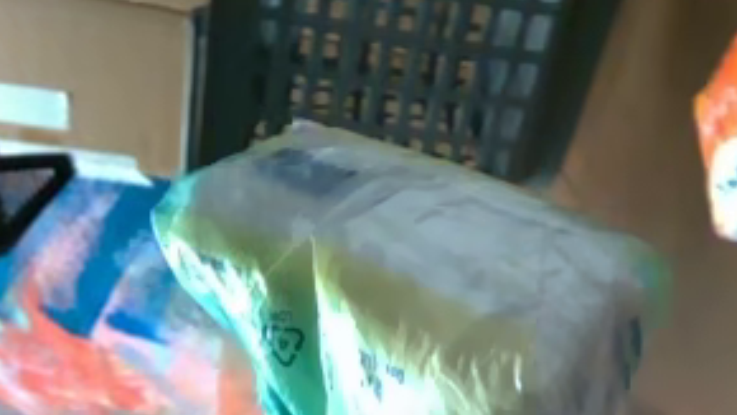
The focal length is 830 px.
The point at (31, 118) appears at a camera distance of 101.1 centimetres.
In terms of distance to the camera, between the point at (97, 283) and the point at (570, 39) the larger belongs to the point at (97, 283).
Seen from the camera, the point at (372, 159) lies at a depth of 10.5 centimetres.
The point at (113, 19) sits 94.8 centimetres from the camera.
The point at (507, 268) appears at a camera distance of 8.0 centimetres.
